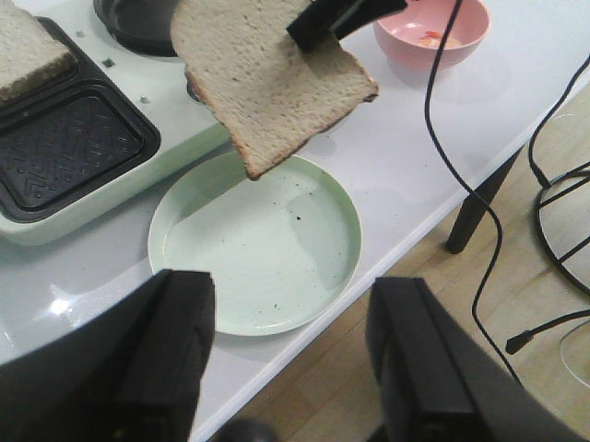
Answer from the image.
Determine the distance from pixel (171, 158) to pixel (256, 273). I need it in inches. about 5.0 inches
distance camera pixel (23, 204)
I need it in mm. about 361 millimeters
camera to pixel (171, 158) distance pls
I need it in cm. about 40.3 centimeters
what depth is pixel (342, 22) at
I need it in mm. about 296 millimeters
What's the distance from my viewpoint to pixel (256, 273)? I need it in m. about 0.391 meters
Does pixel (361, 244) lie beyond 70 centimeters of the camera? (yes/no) no
